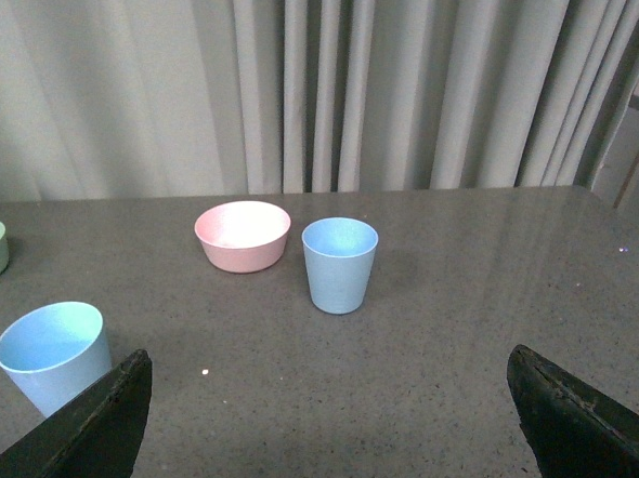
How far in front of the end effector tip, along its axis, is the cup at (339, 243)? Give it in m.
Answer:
0.341
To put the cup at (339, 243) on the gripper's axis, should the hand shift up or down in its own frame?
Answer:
down
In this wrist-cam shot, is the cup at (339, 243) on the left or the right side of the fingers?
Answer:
right
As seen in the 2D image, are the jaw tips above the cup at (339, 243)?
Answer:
no
